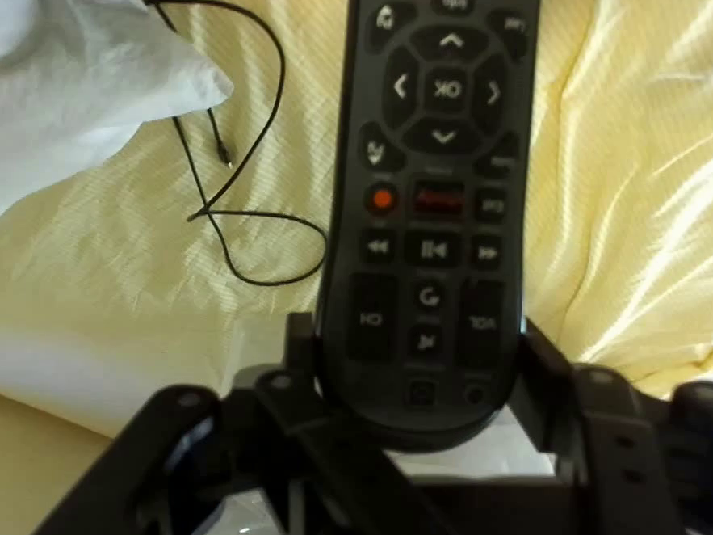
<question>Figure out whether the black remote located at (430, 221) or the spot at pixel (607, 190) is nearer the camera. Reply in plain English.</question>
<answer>For the spot at pixel (607, 190) versus the black remote located at (430, 221), closer to the camera is the black remote located at (430, 221).</answer>
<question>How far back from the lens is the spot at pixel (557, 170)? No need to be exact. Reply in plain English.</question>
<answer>Relative to the camera, the spot at pixel (557, 170) sits at a depth of 714 millimetres.</answer>
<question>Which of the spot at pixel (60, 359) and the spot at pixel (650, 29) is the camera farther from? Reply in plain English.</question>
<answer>Comparing the spot at pixel (60, 359) with the spot at pixel (650, 29), the object at greater depth is the spot at pixel (60, 359).</answer>
